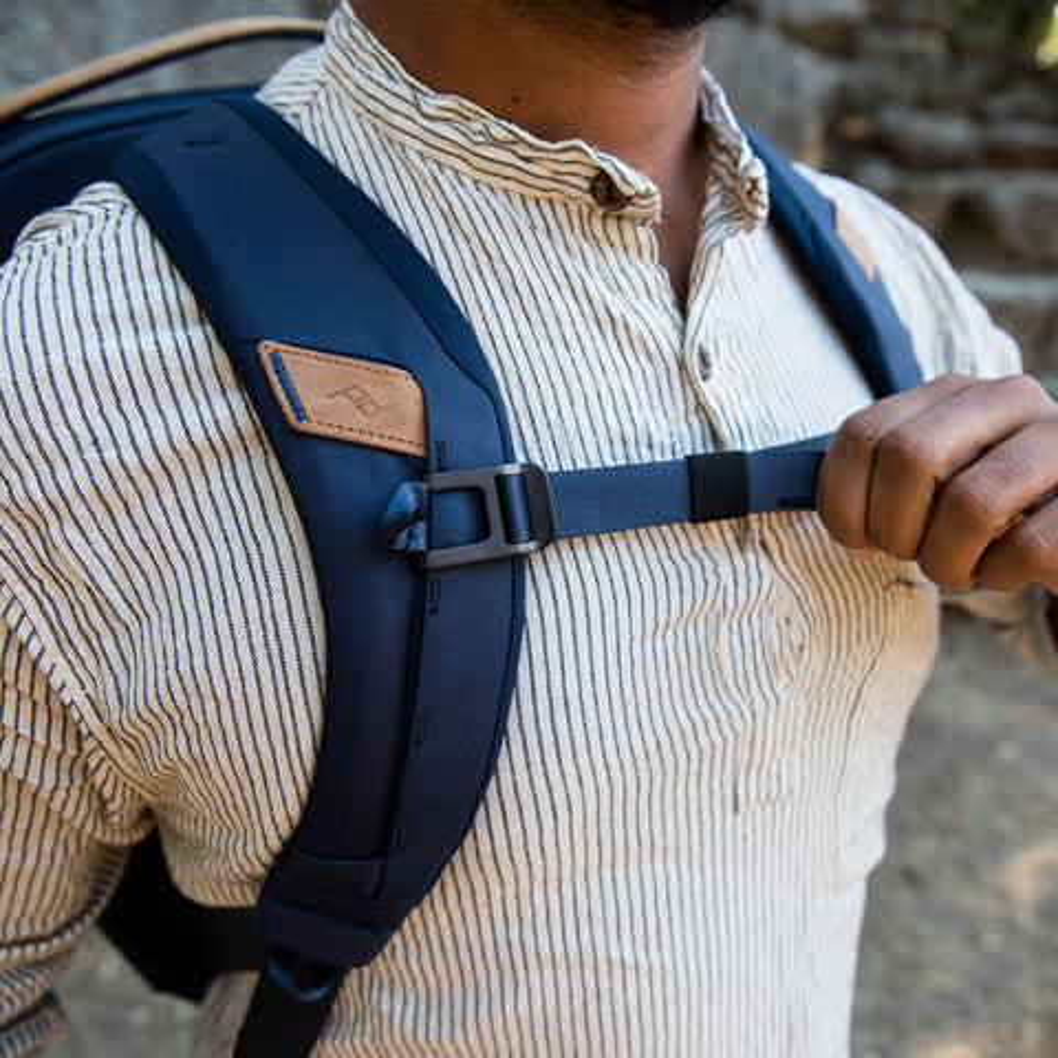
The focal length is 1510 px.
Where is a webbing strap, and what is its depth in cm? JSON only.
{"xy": [591, 499], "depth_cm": 52.4}
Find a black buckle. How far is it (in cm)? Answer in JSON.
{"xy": [499, 512], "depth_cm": 49.9}
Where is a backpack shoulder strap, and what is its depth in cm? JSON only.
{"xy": [838, 276], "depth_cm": 62.2}
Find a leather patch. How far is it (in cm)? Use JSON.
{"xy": [347, 397], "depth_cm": 48.8}
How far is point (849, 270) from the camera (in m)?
0.62
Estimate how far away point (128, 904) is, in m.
0.65
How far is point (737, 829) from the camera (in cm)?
56.5
